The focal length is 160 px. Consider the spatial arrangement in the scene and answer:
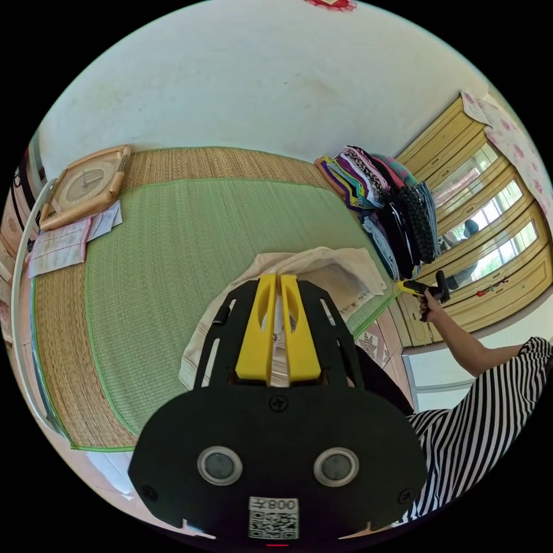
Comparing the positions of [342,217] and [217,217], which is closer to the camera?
[217,217]

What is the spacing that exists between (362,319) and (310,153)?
1.08 meters

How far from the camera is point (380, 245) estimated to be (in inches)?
33.32

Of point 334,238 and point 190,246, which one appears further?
point 334,238

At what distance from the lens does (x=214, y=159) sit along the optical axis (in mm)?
574

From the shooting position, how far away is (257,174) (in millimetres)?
654

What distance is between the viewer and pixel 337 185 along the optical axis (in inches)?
36.29

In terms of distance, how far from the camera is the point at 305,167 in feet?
2.94

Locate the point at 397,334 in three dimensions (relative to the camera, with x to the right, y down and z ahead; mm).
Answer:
(1581, 705, 1764)

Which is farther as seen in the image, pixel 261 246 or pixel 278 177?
pixel 278 177

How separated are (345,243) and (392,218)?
381mm

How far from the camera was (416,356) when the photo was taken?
58.64 inches

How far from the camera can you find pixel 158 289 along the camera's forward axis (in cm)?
33.3

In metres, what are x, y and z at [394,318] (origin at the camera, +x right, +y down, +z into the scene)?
(1.495, 0.476, 1.775)

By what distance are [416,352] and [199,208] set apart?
2.53m

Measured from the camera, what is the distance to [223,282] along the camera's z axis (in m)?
0.42

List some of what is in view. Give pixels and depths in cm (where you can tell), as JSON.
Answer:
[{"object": "green mat", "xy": [173, 241], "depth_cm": 38.9}, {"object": "beige jeans", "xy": [322, 268]}, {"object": "wooden clock", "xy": [86, 184]}, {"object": "yellow wardrobe", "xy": [489, 231]}]

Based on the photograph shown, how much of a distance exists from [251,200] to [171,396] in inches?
26.08
